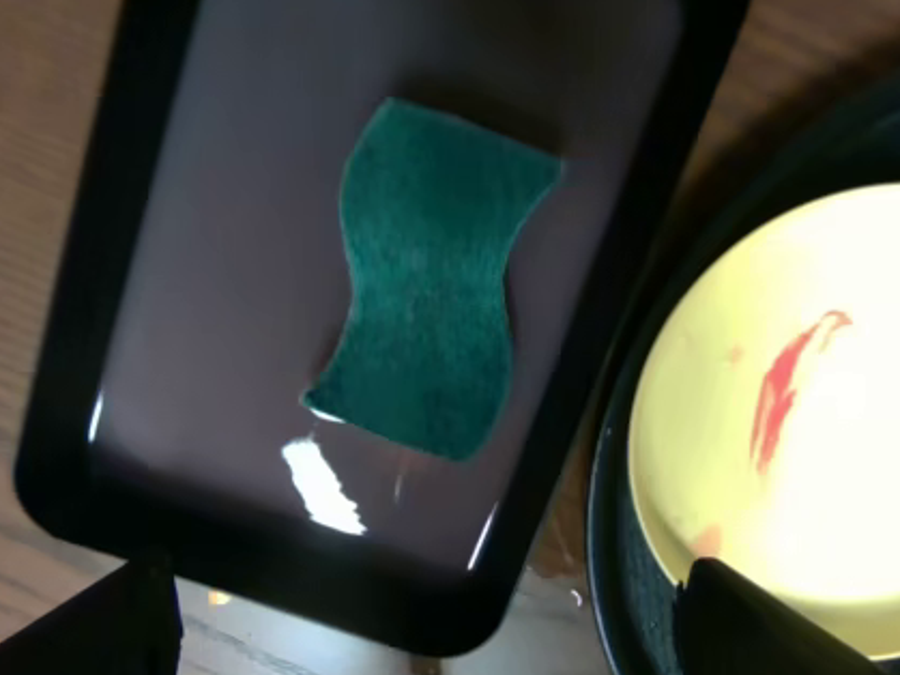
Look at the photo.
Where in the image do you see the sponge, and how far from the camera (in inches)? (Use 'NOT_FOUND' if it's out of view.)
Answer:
(428,276), 9.6in
